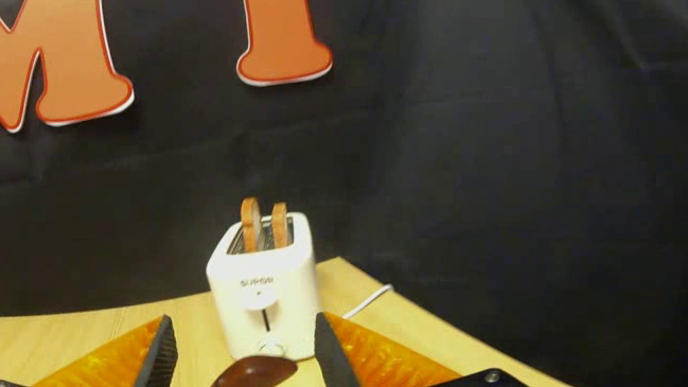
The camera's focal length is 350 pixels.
<question>What is the depth value of the light wooden table at 482,354? Give it in mm. Just the number.</question>
<answer>349</answer>
